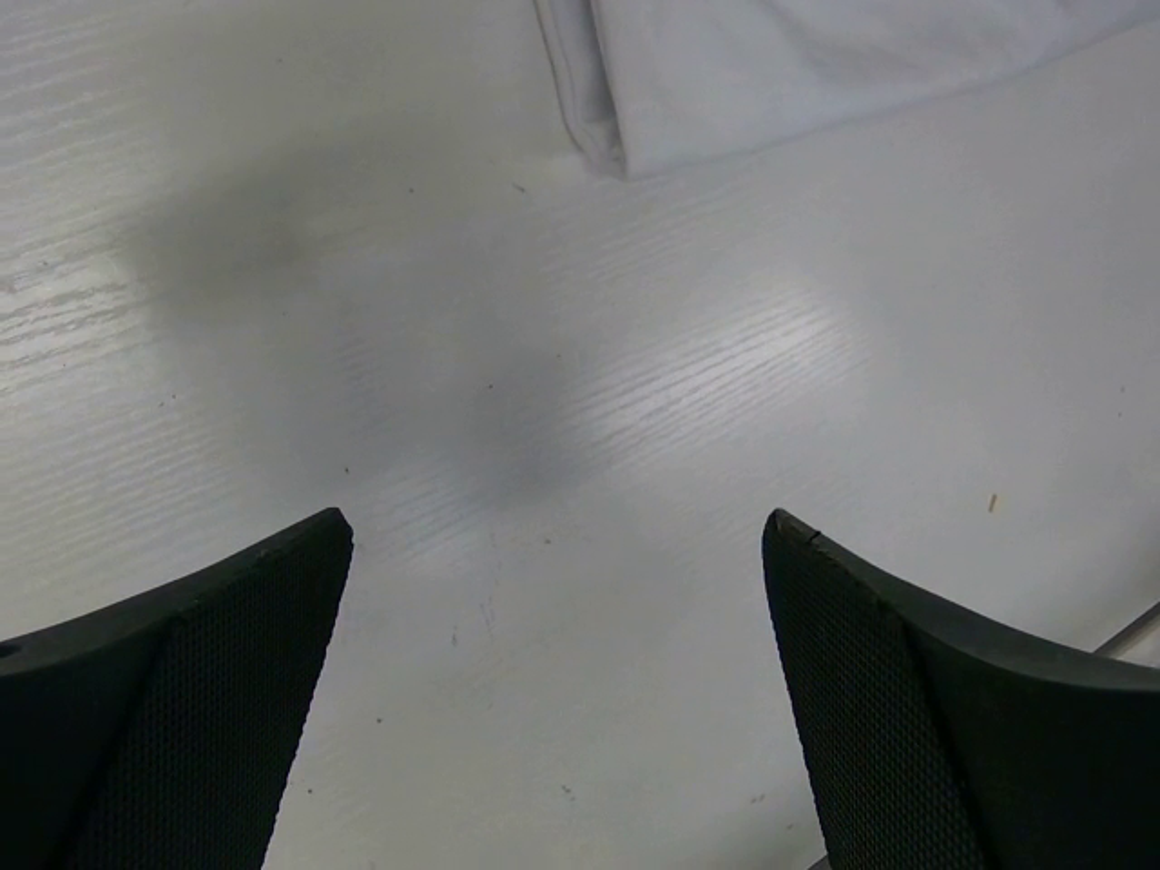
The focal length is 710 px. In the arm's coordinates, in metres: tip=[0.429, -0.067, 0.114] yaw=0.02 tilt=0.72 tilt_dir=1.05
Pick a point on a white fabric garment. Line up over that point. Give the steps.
White fabric garment: pixel (666, 82)
Spot straight below the gripper: (440, 413)
Error right in the image ≈ 0.078 m
Error up in the image ≈ 0.106 m
Image right, in the arm's axes = (cos(yaw), sin(yaw)) = (cos(0.02), sin(0.02)) = (1.000, 0.020)
Image up, in the arm's axes = (-sin(yaw), cos(yaw)) = (-0.020, 1.000)
Move = error right · image right + error up · image up = 0.078 · (1.000, 0.020) + 0.106 · (-0.020, 1.000) = (0.076, 0.108) m
Goal = tip + move = (0.429, -0.067) + (0.076, 0.108) = (0.505, 0.041) m
Length of the move = √(0.076² + 0.108²) = 0.132 m
Lined up before the move (within 0.02 m)? 0.132 ≥ 0.02, so no
